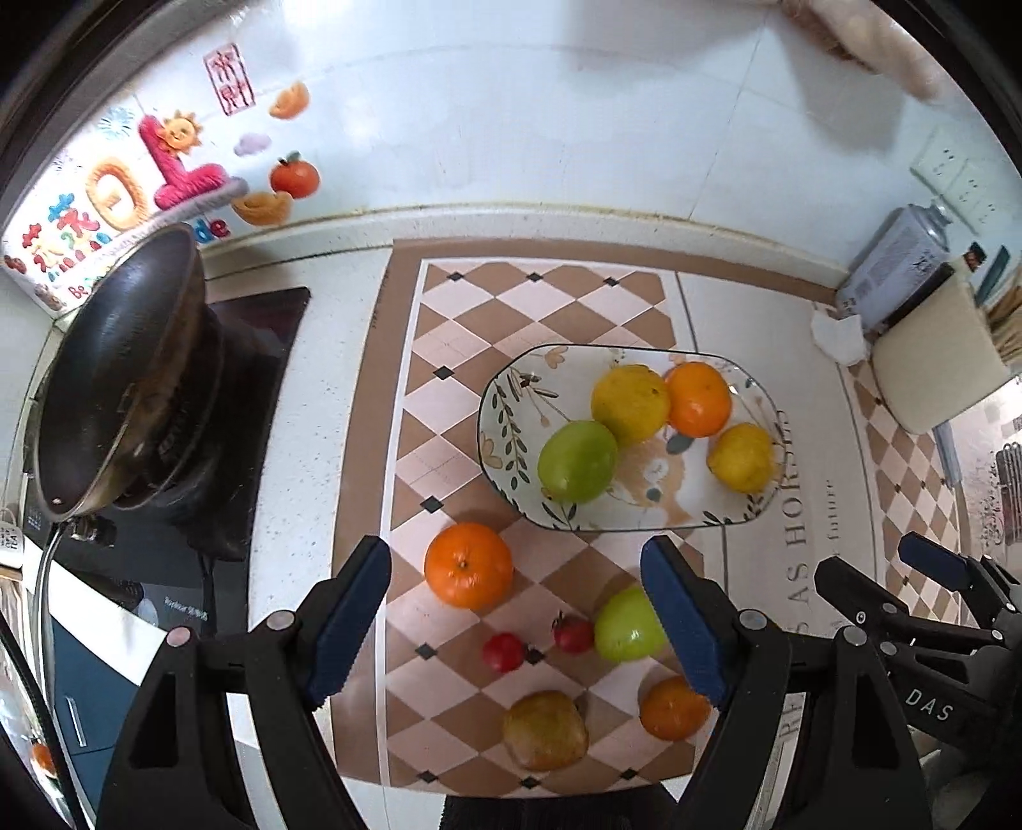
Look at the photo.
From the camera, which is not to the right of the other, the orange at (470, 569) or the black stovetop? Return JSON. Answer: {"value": "the black stovetop"}
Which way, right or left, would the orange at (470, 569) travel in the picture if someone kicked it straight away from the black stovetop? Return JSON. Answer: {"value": "right"}
